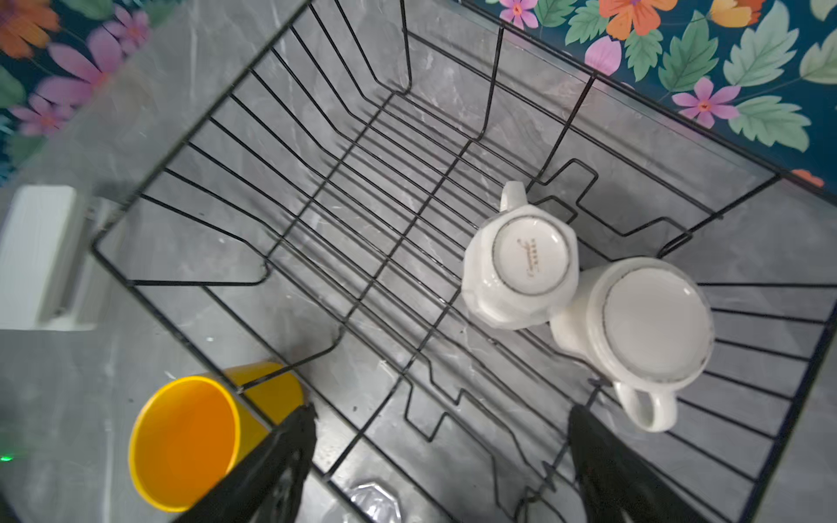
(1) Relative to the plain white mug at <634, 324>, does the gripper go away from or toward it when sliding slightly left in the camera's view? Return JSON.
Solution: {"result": "away from"}
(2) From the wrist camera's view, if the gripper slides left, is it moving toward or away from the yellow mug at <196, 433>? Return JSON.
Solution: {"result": "toward"}
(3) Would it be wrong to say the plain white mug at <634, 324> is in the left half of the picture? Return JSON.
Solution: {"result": "yes"}
